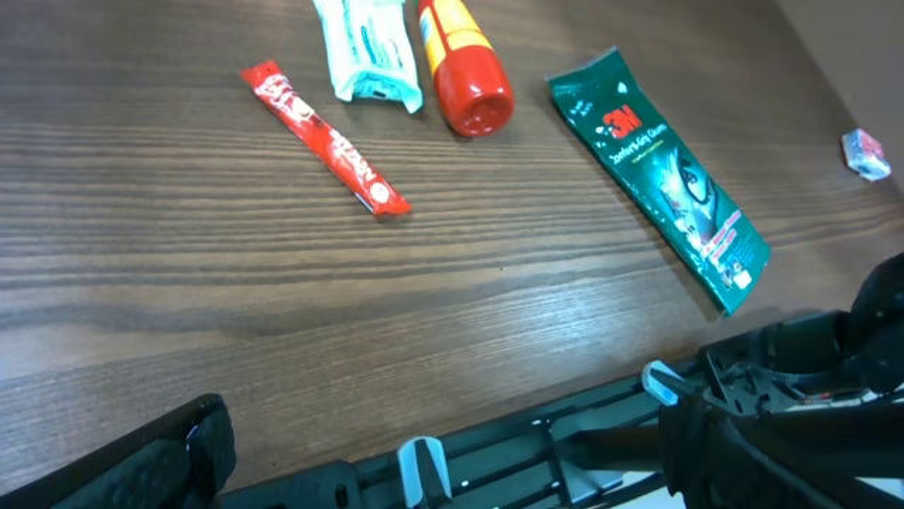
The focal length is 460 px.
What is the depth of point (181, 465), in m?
0.08
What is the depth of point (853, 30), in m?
0.74
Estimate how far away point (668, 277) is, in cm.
43.7
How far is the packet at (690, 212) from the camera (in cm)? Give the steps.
Physical span ≈ 28.8 cm
Opposite edges: (579, 69), (751, 291)
Apparent span = √((751 - 579)² + (291 - 69)²) = 281 px
Distance from the camera = focal length × physical span / apparent span = 460 × 28.8 / 281 = 47.1 cm
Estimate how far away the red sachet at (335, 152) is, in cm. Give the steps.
Physical span ≈ 14.9 cm
Opposite edges: (254, 67), (395, 214)
Apparent span = √((395 - 254)² + (214 - 67)²) = 204 px
Distance from the camera = focal length × physical span / apparent span = 460 × 14.9 / 204 = 33.6 cm
